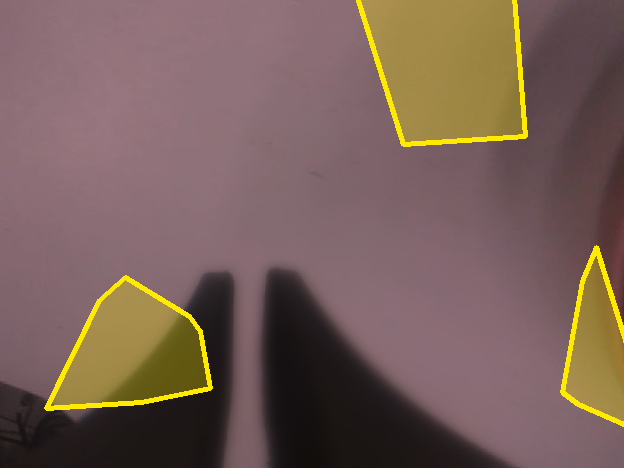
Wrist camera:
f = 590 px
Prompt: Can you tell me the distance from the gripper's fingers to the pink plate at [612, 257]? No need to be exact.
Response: 17 centimeters

